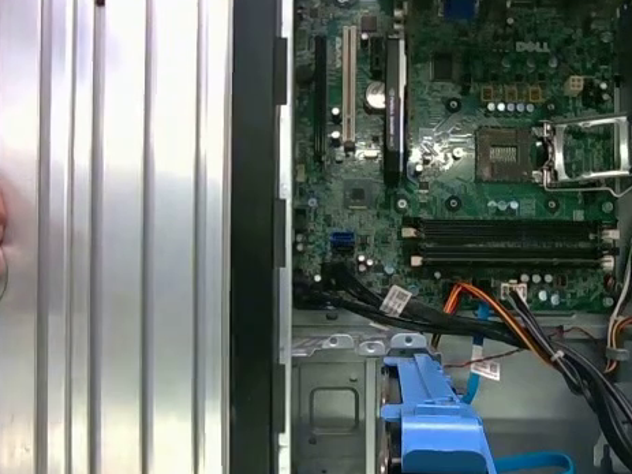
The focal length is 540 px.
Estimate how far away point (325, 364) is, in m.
0.414
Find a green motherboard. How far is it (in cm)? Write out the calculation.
Position in the image: (492, 142)
Endpoints: (447, 290), (461, 20)
Span in the image = √((461 − 447)² + (290 − 20)²) = 270 px
Real span ≈ 20.7 cm
Distance = focal length × real span ÷ span in the image = 540 × 20.7 ÷ 270 = 41.4 cm
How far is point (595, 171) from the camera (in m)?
0.409
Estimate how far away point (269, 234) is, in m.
0.245
